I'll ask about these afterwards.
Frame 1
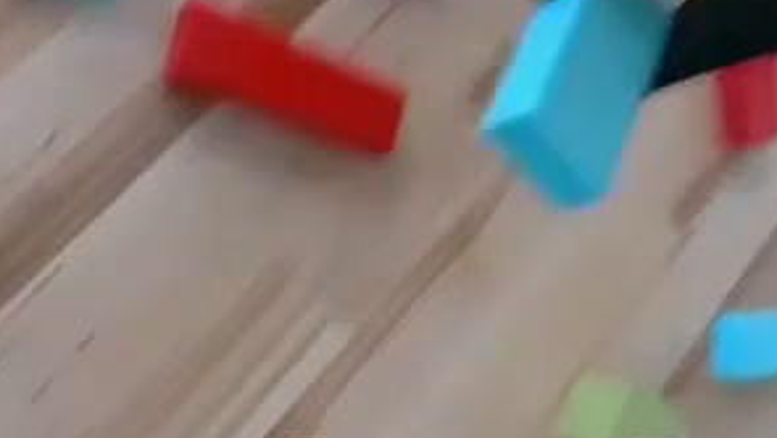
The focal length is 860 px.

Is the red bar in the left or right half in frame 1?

right

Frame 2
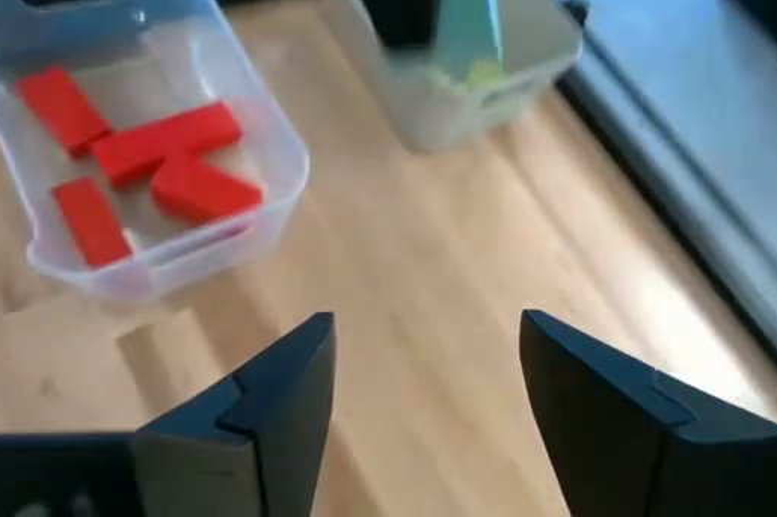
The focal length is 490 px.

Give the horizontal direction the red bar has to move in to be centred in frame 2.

right

